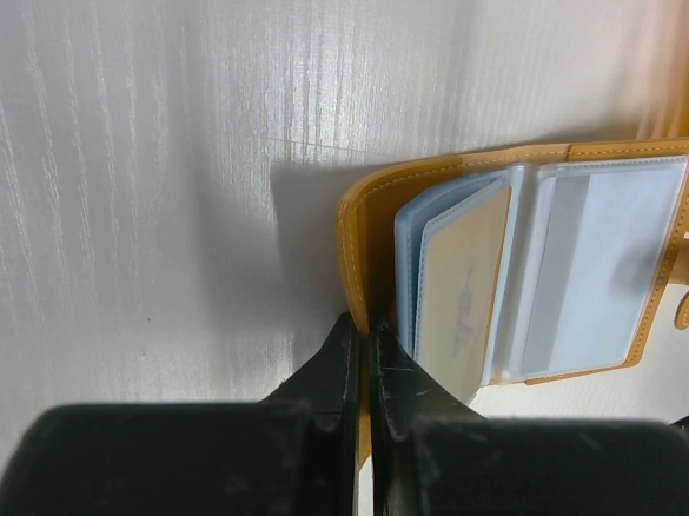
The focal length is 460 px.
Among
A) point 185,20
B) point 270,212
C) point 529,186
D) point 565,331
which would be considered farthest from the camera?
point 565,331

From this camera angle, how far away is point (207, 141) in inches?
4.25

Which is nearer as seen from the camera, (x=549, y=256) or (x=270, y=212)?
(x=270, y=212)

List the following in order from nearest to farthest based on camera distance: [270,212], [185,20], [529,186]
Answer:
[185,20] < [270,212] < [529,186]

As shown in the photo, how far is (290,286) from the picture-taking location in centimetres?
13.4

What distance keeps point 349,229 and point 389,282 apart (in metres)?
0.026

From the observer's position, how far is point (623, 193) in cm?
15.6

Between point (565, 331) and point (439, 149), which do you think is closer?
point (439, 149)

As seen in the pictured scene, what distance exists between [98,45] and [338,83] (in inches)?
2.06

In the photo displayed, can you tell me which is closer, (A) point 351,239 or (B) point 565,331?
(A) point 351,239

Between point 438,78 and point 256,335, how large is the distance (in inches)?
3.53

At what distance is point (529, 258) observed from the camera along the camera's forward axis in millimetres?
160

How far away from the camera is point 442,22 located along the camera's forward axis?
0.120 meters

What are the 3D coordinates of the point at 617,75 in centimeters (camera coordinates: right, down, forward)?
(9.6, -6.4, 15.7)

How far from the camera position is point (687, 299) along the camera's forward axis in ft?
0.534

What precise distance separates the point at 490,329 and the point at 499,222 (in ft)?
0.152

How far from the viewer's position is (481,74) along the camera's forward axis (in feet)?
0.435

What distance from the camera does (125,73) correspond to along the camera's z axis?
0.313 ft

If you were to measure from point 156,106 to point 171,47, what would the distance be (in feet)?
0.041

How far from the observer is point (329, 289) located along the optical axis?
0.461 ft

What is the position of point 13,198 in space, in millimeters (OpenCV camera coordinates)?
(-68, -12, 96)

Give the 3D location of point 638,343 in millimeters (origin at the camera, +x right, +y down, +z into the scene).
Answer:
(127, 37, 191)

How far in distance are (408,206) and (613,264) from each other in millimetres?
103
